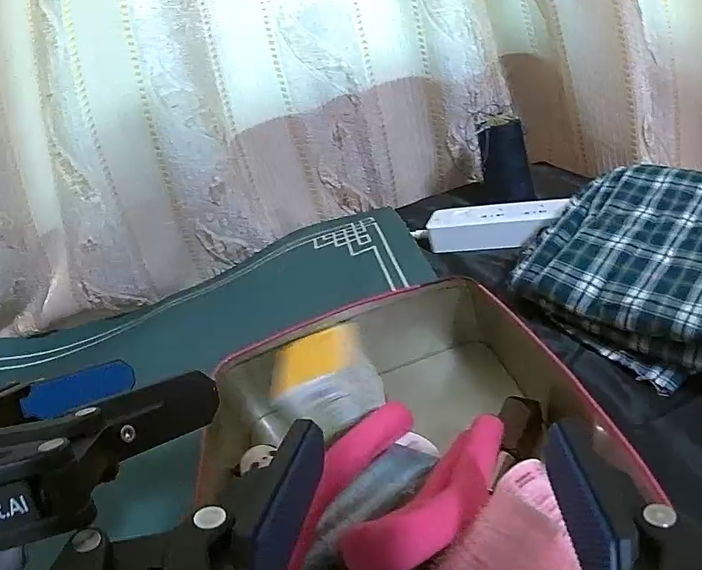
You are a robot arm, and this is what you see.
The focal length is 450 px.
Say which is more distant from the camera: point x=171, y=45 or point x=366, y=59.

point x=366, y=59

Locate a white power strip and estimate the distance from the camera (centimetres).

x=494, y=222, 41.2 centimetres

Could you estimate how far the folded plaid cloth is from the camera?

roughly 22.1 centimetres

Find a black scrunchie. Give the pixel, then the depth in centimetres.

can't see any black scrunchie

